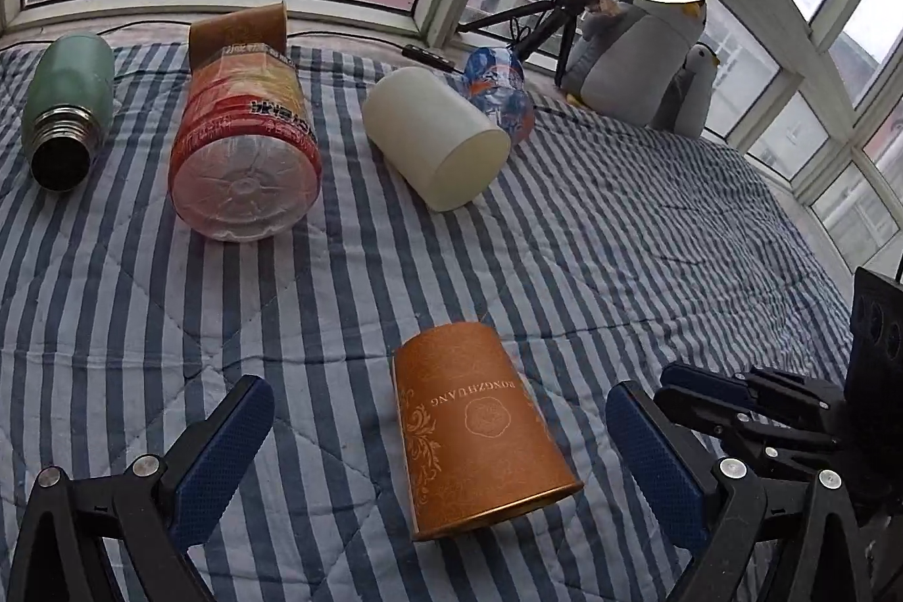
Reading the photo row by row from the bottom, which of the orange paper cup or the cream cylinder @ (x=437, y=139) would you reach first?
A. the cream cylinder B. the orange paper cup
B
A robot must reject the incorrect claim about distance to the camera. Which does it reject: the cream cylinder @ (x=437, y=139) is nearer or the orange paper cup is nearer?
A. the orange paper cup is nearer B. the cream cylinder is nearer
B
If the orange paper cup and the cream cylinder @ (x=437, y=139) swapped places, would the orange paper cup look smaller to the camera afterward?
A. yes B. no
A
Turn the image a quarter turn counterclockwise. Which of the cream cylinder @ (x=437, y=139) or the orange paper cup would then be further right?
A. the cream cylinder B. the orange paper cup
B
